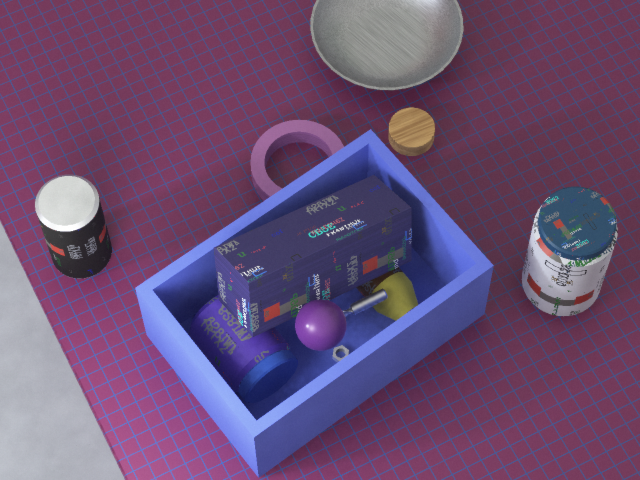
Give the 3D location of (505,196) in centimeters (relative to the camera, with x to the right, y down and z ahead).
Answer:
(20.5, -4.8, 191.4)

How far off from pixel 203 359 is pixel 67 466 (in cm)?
103.5

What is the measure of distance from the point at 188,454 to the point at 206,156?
0.35 meters

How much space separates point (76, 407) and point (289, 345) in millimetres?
959

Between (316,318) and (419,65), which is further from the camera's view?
(419,65)

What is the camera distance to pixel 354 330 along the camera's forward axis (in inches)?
72.44

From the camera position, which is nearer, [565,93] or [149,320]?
[149,320]

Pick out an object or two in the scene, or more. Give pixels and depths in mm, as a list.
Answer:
- jar [242, 352]: 1752 mm
- bowl [387, 39]: 2002 mm

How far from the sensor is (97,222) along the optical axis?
70.49 inches

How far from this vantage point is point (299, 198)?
1799 millimetres

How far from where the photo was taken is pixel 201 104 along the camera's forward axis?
1.97 m

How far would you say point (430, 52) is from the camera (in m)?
1.99

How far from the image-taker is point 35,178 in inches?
75.92

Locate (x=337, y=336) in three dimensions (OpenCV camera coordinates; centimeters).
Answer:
(1.7, 9.6, 172.4)

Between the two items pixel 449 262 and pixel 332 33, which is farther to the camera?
pixel 332 33

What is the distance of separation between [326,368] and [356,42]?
40.6 centimetres

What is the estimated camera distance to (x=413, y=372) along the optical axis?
1821 mm

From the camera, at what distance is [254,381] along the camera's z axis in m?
1.75
